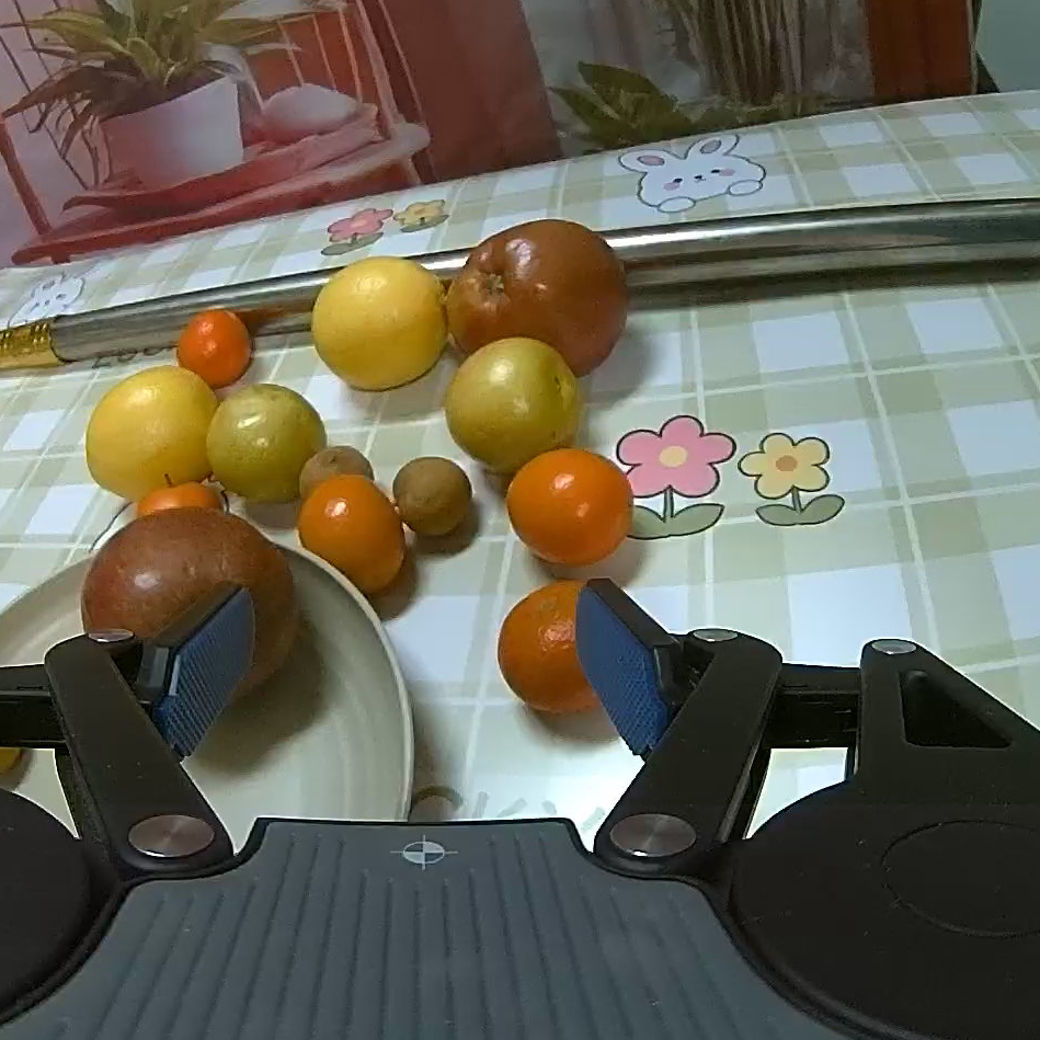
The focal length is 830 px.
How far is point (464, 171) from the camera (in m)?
0.747
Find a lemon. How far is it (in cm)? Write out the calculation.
Position in the image: (381, 319)
Opposite edges: (372, 258), (384, 390)
Size in pixels = √((384 − 372)² + (390 − 258)²) = 133 px
True size ≈ 5.7 cm
Depth = focal length × true size / size in pixels = 830 × 5.7 / 133 = 35.6 cm
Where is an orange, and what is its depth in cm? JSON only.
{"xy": [545, 646], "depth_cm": 21.2}
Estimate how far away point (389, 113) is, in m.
0.716
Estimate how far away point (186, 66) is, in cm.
70.0
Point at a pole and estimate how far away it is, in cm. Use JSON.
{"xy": [945, 225], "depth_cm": 29.2}
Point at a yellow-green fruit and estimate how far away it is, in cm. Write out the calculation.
Position in the image: (512, 403)
Opposite edges: (451, 434), (574, 373)
Size in pixels = √((574 − 451)² + (434 − 373)²) = 137 px
True size ≈ 4.9 cm
Depth = focal length × true size / size in pixels = 830 × 4.9 / 137 = 29.7 cm
